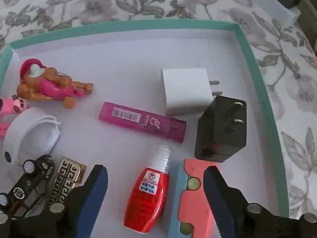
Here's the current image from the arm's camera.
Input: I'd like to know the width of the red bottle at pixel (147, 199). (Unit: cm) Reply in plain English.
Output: Best guess: 2.6 centimetres.
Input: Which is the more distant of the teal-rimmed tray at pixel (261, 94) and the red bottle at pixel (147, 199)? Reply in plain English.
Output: The more distant is the teal-rimmed tray.
